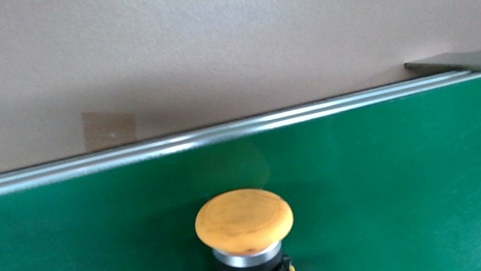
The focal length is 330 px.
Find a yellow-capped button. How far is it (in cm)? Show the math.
Position in the image: (242, 221)
Edges: (196, 222), (292, 222)
Apparent span = 292 - 196 = 96 px
True span ~ 4.0 cm
Depth = focal length * true span / apparent span = 330 * 4.0 / 96 = 13.8 cm
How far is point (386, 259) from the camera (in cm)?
17.7
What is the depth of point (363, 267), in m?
0.176
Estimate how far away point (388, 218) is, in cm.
16.8
